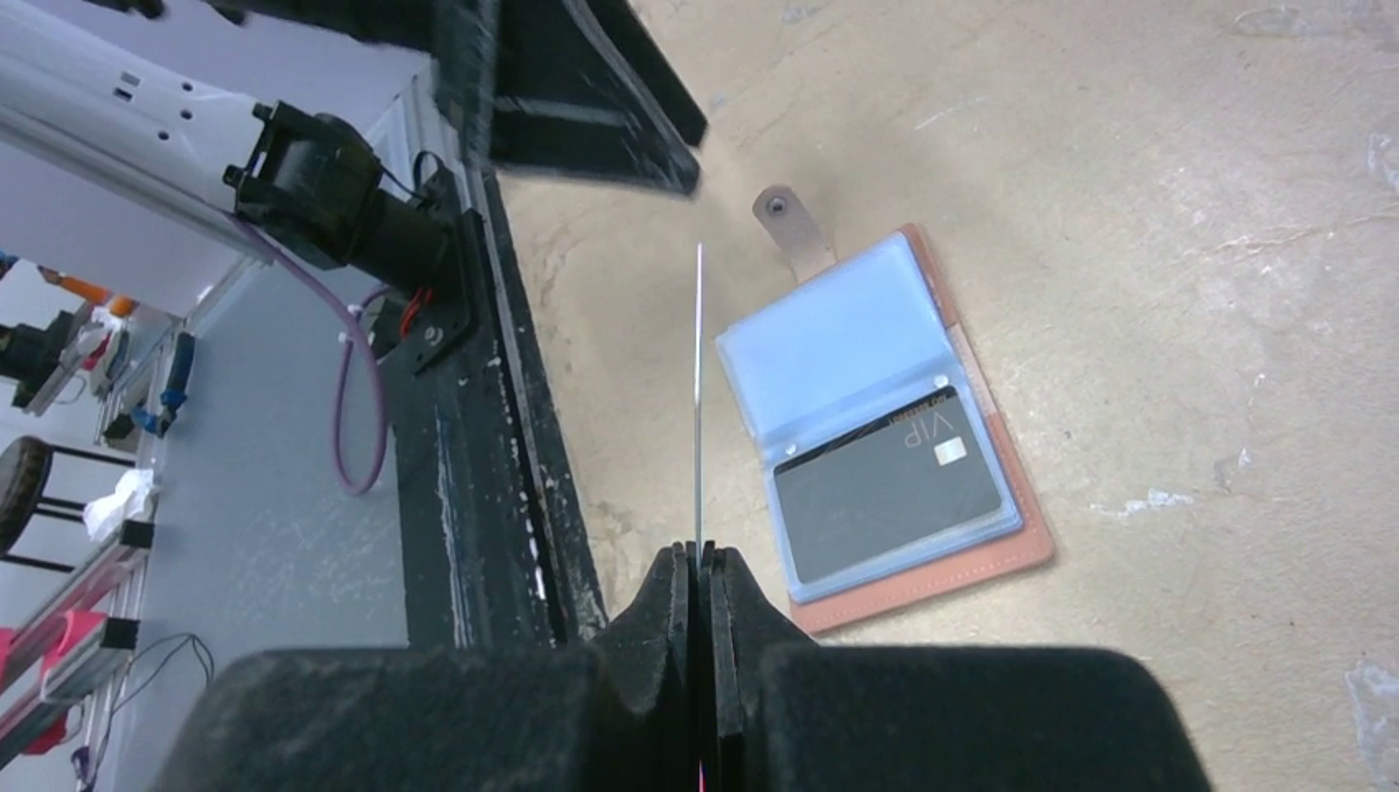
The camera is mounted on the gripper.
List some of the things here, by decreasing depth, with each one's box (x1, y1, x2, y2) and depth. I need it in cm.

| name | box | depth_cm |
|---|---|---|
| blue tool | [132, 332, 196, 437] | 81.4 |
| white tissue | [84, 469, 158, 543] | 75.0 |
| black VIP card | [774, 388, 1001, 582] | 27.8 |
| brown card holder | [789, 224, 1054, 634] | 25.4 |

